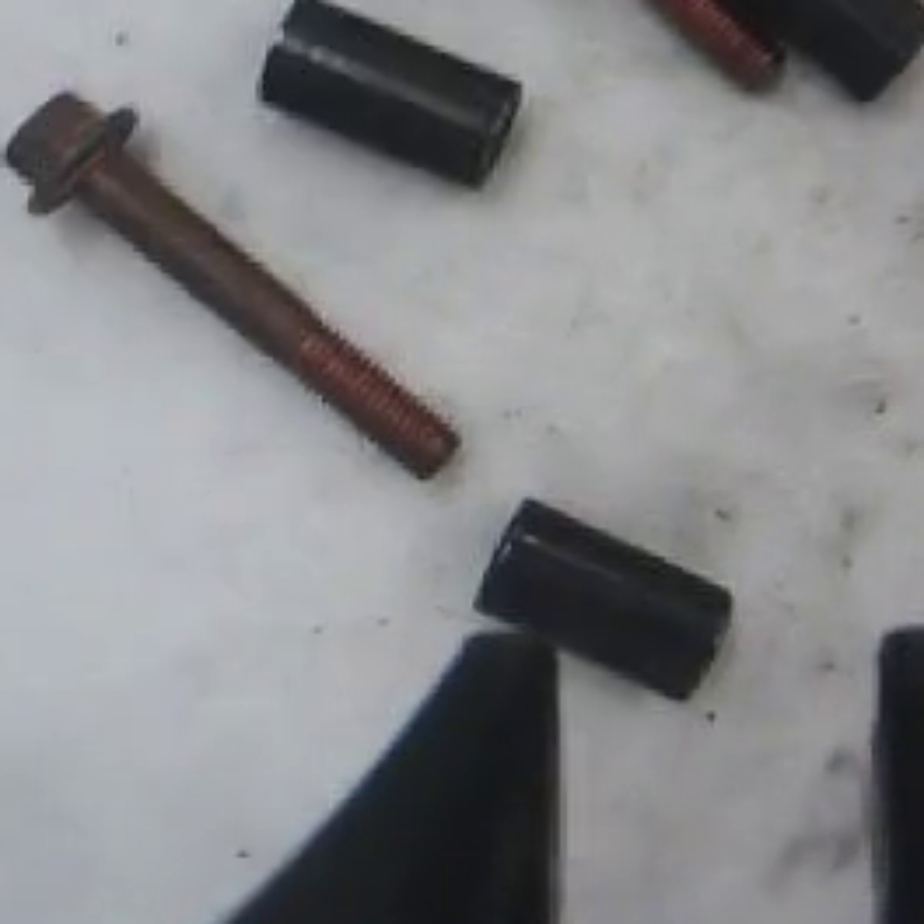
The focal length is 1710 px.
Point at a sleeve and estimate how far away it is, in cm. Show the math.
Position in the image: (607, 603)
Edge pixels: (494, 549), (719, 653)
Size in pixels = sqrt((719 - 494)^2 + (653 - 549)^2) = 248 px
Real size: about 3.5 cm
Distance = focal length * real size / size in pixels = 1710 * 3.5 / 248 = 24.1 cm
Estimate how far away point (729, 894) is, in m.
0.254
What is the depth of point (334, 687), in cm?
24.9
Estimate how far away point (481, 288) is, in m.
0.252
